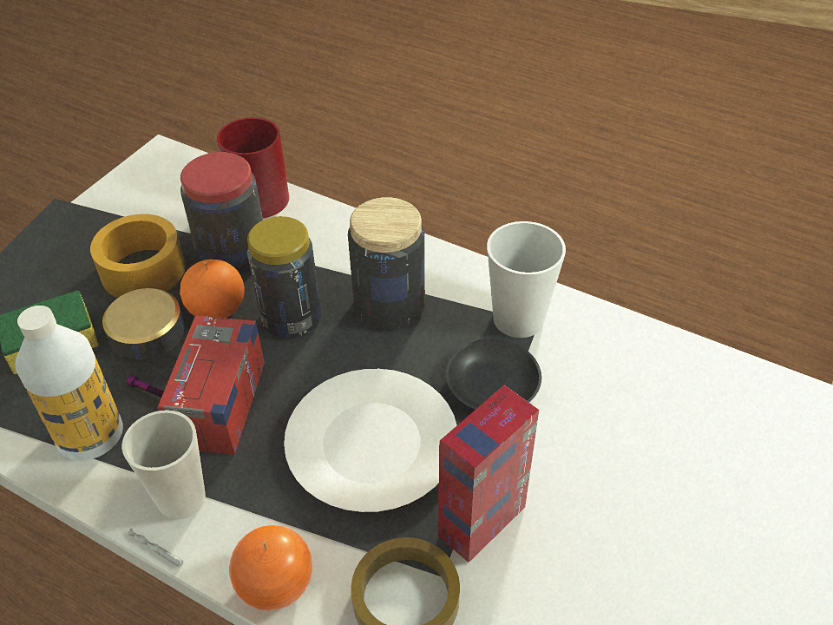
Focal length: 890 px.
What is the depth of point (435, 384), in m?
0.967
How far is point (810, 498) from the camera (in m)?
0.867
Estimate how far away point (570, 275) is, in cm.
225.5
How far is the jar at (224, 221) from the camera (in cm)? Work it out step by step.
Real span ≈ 13.6 cm
Opposite edges: (211, 152), (234, 267)
Span in pixels = √((234 - 211)² + (267 - 152)²) = 117 px
Distance = focal length · real span / span in pixels = 890 · 13.6 / 117 = 103.5 cm
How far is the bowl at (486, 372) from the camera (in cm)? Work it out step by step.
Real span ≈ 10.1 cm
Opposite edges: (446, 378), (539, 366)
Span in pixels = √((539 - 446)² + (378 - 366)²) = 94 px
Distance = focal length · real span / span in pixels = 890 · 10.1 / 94 = 95.6 cm
